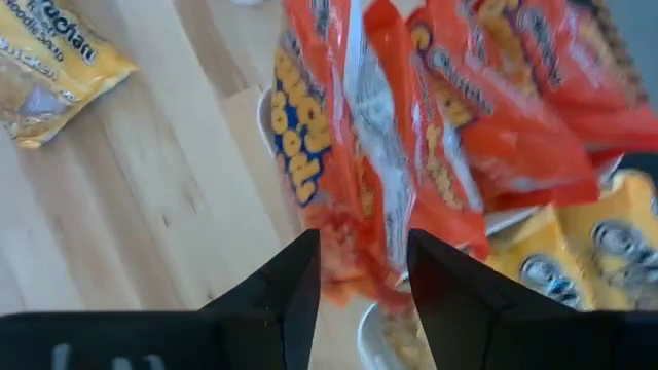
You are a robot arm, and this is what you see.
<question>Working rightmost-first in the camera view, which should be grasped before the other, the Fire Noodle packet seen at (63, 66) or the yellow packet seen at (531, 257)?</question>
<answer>the yellow packet</answer>
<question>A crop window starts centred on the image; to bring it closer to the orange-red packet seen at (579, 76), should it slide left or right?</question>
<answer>right</answer>
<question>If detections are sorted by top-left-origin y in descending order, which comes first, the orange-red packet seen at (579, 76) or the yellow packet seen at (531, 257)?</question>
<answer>the yellow packet</answer>
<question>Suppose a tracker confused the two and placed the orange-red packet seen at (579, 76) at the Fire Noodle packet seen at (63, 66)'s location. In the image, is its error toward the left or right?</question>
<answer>left</answer>
